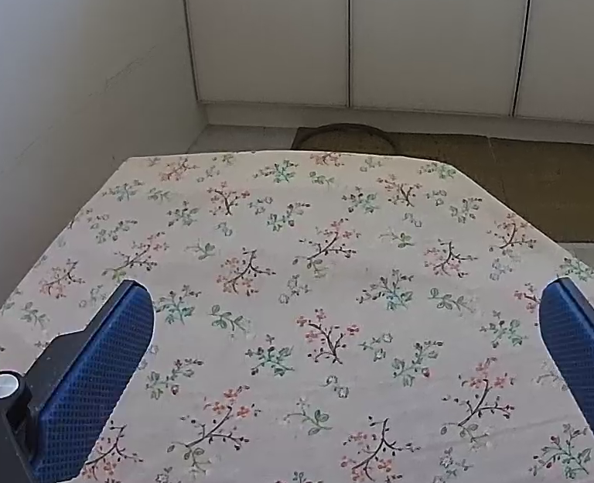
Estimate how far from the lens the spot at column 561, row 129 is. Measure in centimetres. 102.8 cm
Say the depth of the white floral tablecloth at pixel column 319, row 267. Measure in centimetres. 45.6 cm
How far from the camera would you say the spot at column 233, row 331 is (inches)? 16.2 in
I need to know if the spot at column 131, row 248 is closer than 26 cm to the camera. no
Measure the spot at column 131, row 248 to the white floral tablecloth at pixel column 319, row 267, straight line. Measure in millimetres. 203 mm
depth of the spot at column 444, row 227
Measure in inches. 19.2 in
